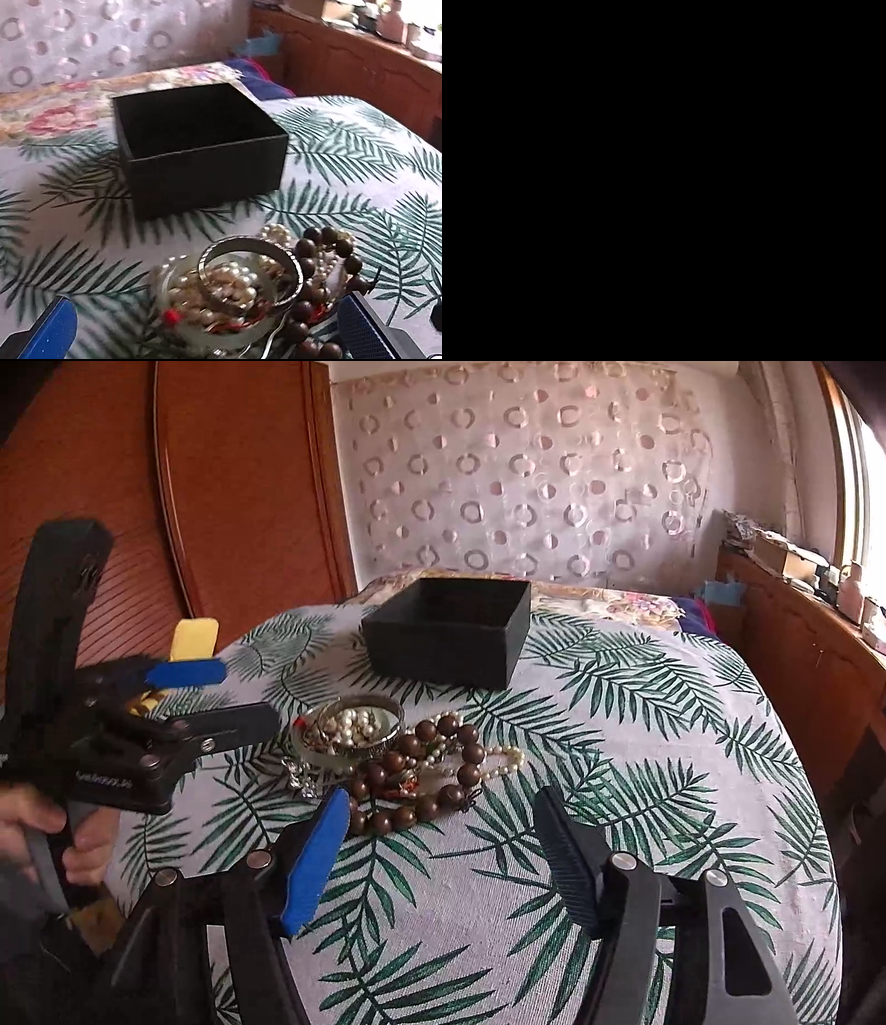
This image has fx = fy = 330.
1. Which of the two, the point at [326, 232] or the wooden sill cabinet at [393, 68], is further from the camera? Format: JSON
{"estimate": "wooden sill cabinet at [393, 68]"}
2. Find which of the point at [44, 147] and the point at [156, 184] lies farther from the camera. Format: JSON
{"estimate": "point at [44, 147]"}
3. How far off is the point at [144, 208] from whoever took this picture? I need it in centimetres. A rough figure will do. Format: JSON
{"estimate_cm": 24}
4. distance from the wooden sill cabinet at [393, 68] to the point at [405, 87]? I need it in centimetres. A rough figure will do. Format: JSON
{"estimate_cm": 10}
5. From the camera, how far is the point at [337, 340]? I need it in centimetres. A rough figure will do. Format: JSON
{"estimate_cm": 17}
6. depth from camera for the point at [405, 87]
I need it in centimetres. A rough figure will do. Format: JSON
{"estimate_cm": 124}
7. Work out how far the point at [22, 250] is from the camera's viewpoint. I need it in centimetres. A rough figure will do. Format: JSON
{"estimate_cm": 21}
